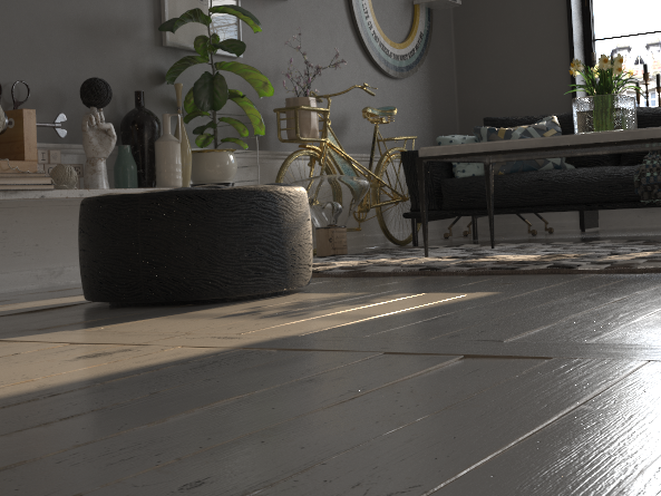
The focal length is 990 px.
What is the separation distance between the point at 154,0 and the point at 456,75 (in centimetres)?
320

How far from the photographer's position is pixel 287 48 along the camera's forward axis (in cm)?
566

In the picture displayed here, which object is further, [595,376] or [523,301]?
[523,301]

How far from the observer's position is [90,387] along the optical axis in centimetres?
161

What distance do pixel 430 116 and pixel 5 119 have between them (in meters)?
3.87

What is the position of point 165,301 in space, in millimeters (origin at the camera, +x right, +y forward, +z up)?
(-472, 2917, -151)

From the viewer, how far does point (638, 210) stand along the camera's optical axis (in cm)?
698

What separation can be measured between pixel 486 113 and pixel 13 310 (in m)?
4.82

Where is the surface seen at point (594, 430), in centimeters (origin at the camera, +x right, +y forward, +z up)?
(29, 109, -20)

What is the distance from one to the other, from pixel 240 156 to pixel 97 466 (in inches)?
167

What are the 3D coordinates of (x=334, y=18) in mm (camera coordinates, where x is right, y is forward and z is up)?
(25, 6072, 1429)

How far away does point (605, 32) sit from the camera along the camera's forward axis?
37.6 meters

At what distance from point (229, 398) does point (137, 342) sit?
755 mm

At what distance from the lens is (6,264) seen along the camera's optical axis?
4.08 metres

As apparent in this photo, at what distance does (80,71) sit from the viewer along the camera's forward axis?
173 inches

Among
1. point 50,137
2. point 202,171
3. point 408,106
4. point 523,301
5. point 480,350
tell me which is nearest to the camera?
point 480,350

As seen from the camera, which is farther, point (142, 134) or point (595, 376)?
point (142, 134)

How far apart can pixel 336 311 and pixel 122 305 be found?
85cm

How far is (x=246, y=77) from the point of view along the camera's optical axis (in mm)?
4922

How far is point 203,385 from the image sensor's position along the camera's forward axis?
5.07 feet

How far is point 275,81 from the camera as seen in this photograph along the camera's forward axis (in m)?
5.56

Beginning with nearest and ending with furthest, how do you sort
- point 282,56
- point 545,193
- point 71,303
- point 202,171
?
1. point 71,303
2. point 202,171
3. point 545,193
4. point 282,56

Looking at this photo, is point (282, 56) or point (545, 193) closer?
point (545, 193)
